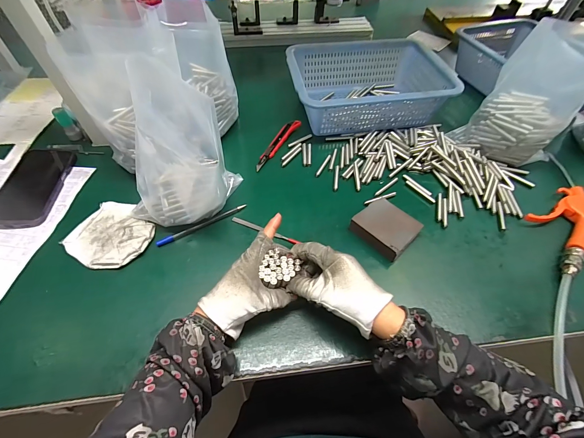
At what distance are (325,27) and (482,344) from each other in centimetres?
92.4

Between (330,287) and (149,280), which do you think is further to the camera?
(149,280)

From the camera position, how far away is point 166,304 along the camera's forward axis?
14.72 inches

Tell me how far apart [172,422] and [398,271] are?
310mm

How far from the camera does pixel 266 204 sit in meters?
0.478

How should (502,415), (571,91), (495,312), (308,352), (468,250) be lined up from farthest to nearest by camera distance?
(571,91) → (468,250) → (495,312) → (308,352) → (502,415)

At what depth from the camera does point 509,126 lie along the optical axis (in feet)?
1.566

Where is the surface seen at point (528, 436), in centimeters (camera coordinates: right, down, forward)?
(19.5, 17.9, 23.5)

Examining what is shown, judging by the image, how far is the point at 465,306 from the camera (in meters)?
0.371

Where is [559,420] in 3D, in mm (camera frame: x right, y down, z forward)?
(224, 169, 241)

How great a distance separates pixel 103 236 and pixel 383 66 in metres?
0.674

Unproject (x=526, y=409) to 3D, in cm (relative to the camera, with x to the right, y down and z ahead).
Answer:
(20.4, 16.5, 24.9)

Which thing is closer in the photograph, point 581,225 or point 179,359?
point 179,359

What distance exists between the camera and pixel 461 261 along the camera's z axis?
0.412m

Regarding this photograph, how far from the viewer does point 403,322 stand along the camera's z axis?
0.282 metres

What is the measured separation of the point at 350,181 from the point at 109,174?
43.2 cm

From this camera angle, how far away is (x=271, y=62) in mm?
898

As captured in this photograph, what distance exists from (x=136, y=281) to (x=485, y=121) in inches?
24.52

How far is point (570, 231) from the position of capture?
0.444m

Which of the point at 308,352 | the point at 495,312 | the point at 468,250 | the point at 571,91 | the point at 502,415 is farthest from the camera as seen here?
the point at 571,91

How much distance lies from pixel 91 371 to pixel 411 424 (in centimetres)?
47.6

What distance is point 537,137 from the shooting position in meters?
0.473

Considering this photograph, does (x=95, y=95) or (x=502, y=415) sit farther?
(x=95, y=95)
